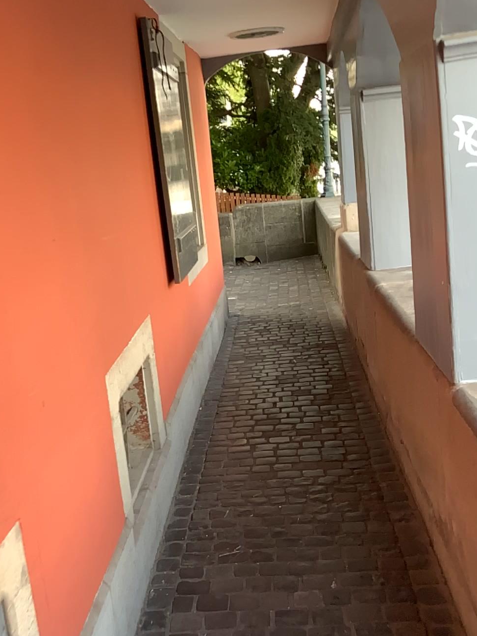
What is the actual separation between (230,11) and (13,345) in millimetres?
3291

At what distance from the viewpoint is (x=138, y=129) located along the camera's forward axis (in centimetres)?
343

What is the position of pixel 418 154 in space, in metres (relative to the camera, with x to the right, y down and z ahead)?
(0.51, -0.46, 2.26)

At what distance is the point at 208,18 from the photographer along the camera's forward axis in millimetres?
4626

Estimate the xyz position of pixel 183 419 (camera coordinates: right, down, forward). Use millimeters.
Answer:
(-307, 560, 4298)

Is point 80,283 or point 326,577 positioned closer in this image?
point 80,283

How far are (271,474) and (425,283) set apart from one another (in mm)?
1453

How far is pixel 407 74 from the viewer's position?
7.63 ft

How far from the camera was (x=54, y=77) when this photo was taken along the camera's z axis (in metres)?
2.20

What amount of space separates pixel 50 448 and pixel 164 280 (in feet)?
6.77

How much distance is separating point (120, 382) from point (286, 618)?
3.13 ft

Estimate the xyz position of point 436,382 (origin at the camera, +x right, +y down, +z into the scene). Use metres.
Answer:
(0.60, 0.20, 2.41)

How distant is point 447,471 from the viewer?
232 cm

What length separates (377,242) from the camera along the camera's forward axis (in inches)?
171

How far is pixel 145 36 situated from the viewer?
3.73 meters

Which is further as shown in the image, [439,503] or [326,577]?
[326,577]

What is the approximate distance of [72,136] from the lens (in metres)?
2.35

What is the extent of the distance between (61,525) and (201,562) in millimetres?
1047

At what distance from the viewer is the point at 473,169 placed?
2122 mm

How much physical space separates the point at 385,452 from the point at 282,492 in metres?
0.59
